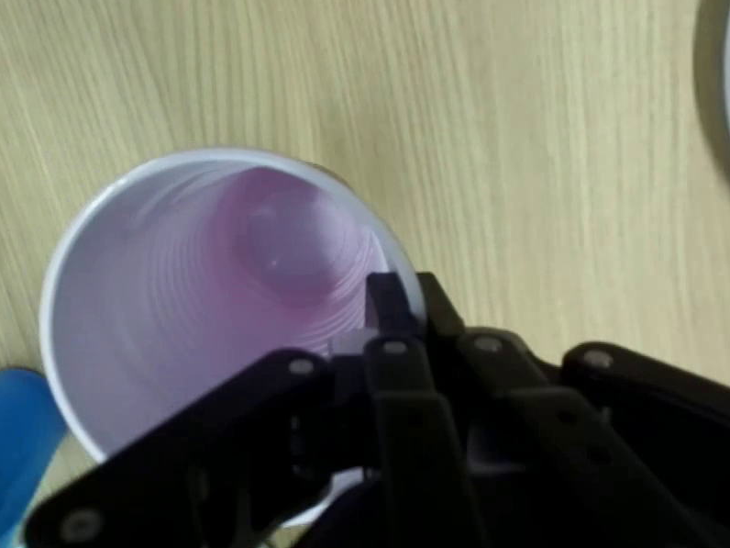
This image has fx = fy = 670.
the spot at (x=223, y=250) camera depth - 243 mm.
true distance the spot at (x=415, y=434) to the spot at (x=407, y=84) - 246 mm.
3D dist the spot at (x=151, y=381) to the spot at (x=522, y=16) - 230 mm.
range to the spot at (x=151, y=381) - 191 mm.
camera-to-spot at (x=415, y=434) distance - 99 mm.
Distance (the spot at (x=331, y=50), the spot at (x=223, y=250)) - 124 mm.
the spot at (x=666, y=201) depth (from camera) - 337 mm.
